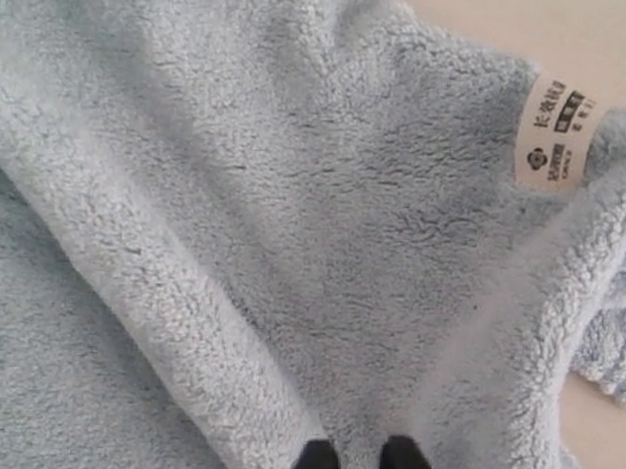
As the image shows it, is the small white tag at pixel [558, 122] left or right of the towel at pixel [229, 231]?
right
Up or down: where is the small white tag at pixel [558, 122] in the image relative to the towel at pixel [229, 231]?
up
